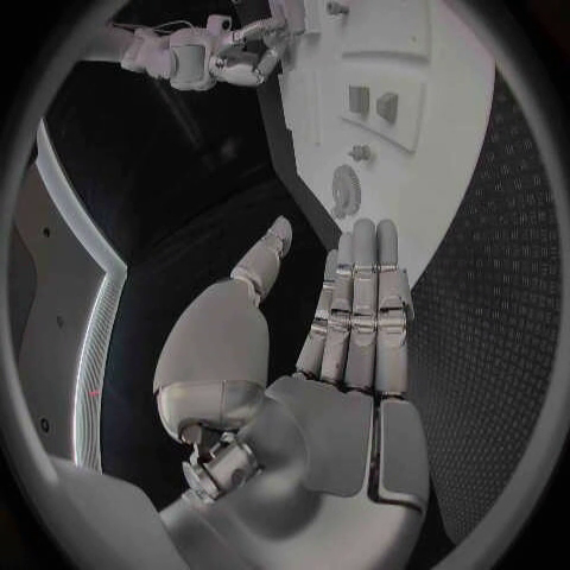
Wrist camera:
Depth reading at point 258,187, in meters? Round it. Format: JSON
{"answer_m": 1.29}
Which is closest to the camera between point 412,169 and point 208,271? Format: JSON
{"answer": "point 412,169"}
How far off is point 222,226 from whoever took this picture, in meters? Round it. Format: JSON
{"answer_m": 1.13}
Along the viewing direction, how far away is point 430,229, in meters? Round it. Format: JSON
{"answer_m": 0.11}
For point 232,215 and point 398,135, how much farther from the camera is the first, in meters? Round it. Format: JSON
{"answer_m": 1.07}
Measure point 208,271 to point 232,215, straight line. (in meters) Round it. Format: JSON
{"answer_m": 0.42}
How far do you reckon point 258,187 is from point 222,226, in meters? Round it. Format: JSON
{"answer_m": 0.43}
